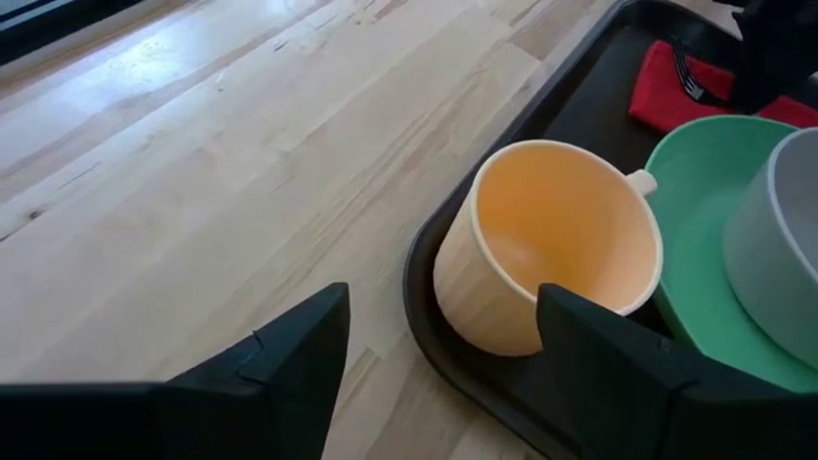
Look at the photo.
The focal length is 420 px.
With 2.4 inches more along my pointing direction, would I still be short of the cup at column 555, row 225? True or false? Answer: True.
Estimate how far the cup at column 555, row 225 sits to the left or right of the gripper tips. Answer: Right 69 millimetres.
